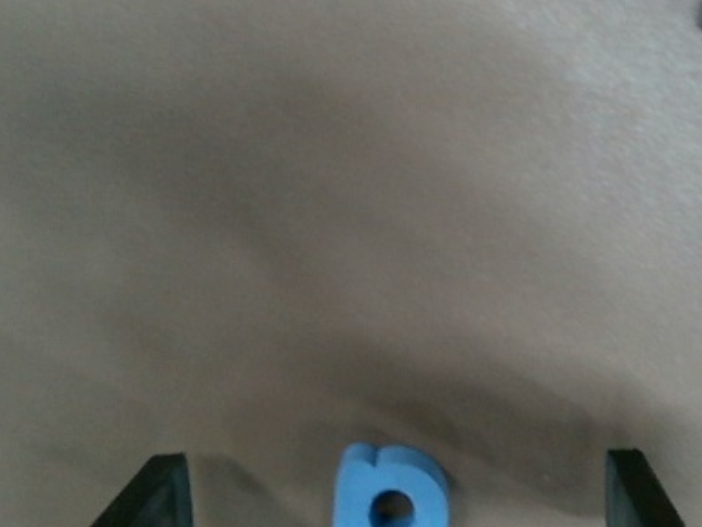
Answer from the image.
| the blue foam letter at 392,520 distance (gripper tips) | 1.6 centimetres |
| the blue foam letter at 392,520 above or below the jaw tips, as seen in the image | below |
